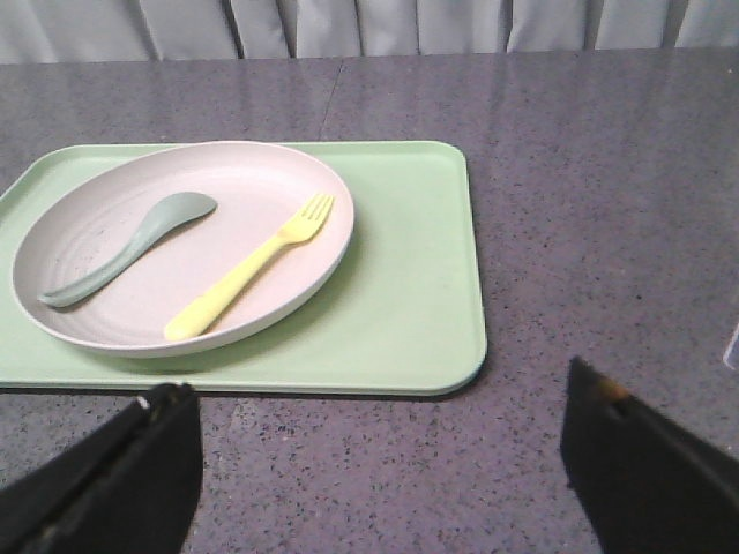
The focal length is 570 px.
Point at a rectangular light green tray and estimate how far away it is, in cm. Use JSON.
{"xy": [396, 328], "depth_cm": 34.4}
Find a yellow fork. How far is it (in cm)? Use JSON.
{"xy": [301, 227], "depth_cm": 41.4}
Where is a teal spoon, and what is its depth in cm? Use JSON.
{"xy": [178, 208], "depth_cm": 42.2}
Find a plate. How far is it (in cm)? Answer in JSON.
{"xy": [260, 181], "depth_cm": 45.9}
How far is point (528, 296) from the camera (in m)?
0.363
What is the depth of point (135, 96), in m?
0.621
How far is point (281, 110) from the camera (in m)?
0.583
